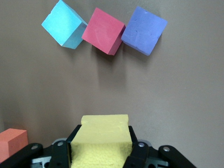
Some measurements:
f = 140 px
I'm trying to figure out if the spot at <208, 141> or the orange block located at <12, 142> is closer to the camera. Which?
The spot at <208, 141>.
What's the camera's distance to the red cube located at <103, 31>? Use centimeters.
24.0 centimetres.
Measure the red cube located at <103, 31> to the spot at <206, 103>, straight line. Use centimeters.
25.7 centimetres.
